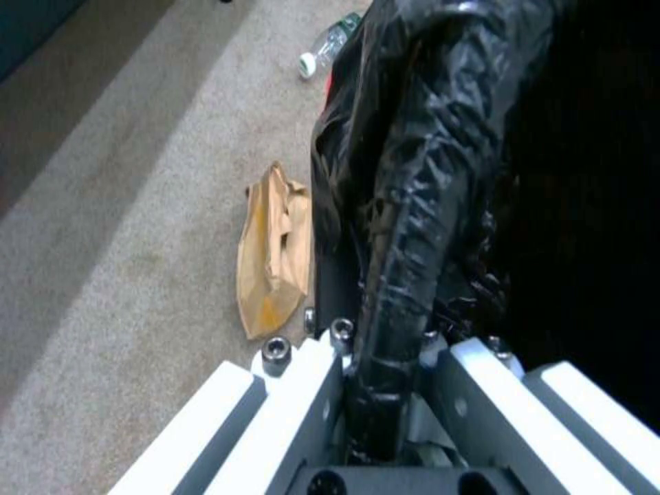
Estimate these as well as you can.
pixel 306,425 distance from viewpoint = 9 cm
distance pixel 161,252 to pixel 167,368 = 12 cm
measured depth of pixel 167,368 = 40 cm
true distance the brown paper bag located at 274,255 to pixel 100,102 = 39 cm
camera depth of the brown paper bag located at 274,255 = 42 cm
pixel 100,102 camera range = 56 cm
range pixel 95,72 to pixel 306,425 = 69 cm
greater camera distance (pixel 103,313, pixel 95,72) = Pixel 95,72
